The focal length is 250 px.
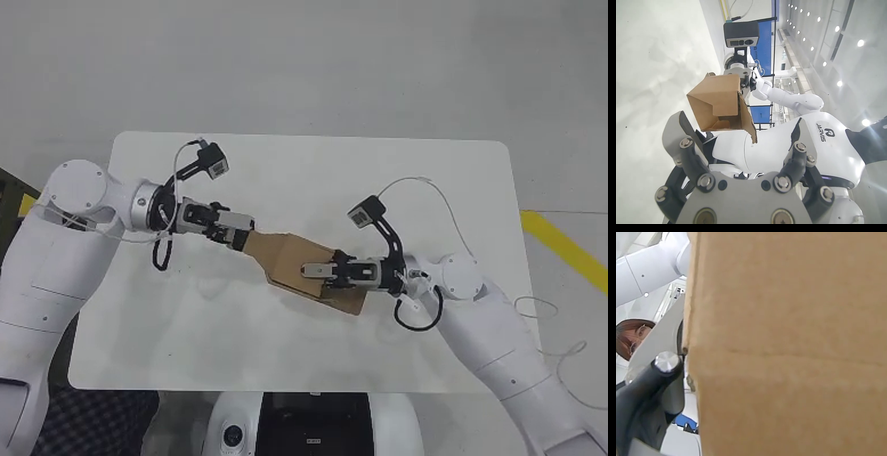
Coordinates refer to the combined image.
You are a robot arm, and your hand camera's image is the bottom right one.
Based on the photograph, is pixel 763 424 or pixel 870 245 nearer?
pixel 763 424

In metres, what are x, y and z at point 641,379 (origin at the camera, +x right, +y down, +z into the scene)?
(-0.034, 0.011, 0.076)

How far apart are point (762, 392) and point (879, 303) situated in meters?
0.041

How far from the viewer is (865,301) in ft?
0.236

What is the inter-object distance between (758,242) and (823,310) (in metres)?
0.029

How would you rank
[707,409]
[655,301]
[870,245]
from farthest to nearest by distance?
[655,301], [870,245], [707,409]

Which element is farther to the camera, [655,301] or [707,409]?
[655,301]

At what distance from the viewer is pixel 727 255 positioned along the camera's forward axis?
0.236 feet

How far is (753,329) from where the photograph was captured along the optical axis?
6.4 cm

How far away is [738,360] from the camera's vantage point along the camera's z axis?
0.060m

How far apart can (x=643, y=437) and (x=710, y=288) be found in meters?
0.046

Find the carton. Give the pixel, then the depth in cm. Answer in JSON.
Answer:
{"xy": [823, 340], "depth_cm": 6.5}

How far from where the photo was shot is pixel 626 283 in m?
0.432

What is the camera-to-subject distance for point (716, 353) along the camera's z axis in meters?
0.060

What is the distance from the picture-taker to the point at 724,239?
7.4 cm

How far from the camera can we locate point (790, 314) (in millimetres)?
67

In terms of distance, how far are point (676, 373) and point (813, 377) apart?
0.043 meters

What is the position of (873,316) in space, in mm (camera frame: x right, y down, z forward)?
(31, -7, 70)
